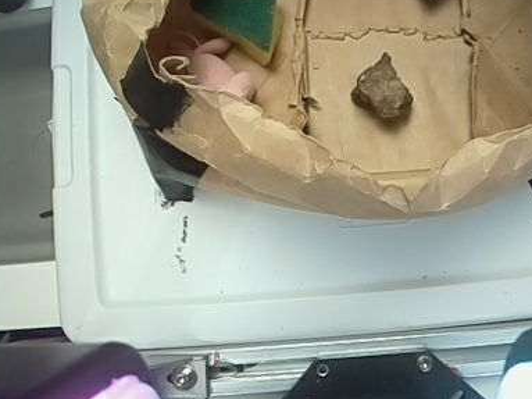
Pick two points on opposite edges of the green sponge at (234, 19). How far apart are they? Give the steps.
True span: about 4.9 cm
Endpoints: (198, 15), (277, 25)
Span in pixels = sqrt((277 - 198)^2 + (25 - 15)^2) = 80 px
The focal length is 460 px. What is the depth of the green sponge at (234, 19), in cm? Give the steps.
Depth = focal length * true span / span in pixels = 460 * 4.9 / 80 = 28.2 cm
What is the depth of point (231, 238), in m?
0.283
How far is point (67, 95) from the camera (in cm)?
29.9
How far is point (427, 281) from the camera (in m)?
0.276
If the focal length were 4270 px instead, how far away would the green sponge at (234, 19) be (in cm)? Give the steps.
Depth = focal length * true span / span in pixels = 4270 * 4.9 / 80 = 261.5 cm
